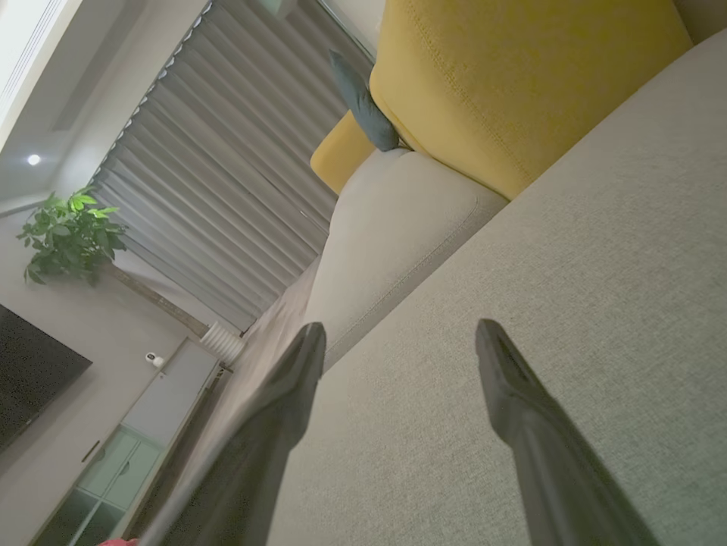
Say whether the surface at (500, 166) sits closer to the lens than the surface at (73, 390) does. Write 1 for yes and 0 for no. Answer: 1
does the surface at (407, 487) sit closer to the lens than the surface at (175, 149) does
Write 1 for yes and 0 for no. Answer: 1
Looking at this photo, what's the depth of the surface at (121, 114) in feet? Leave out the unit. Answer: 12
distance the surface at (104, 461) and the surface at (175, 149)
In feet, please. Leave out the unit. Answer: 9
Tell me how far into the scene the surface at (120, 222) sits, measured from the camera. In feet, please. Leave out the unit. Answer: 12
